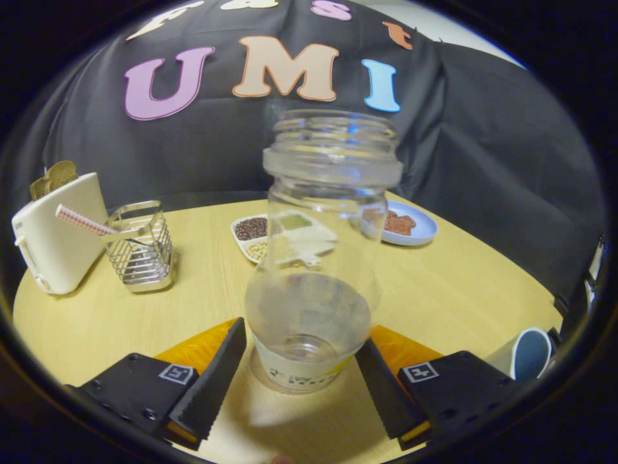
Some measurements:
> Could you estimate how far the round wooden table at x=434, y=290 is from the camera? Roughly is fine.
0.25m
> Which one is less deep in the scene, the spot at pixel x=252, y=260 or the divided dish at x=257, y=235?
the spot at pixel x=252, y=260
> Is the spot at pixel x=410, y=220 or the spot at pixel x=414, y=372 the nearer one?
the spot at pixel x=414, y=372
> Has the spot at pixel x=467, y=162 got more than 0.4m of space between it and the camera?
yes
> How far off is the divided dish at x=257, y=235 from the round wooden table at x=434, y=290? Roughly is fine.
0.27m
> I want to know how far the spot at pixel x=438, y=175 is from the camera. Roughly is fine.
0.87m
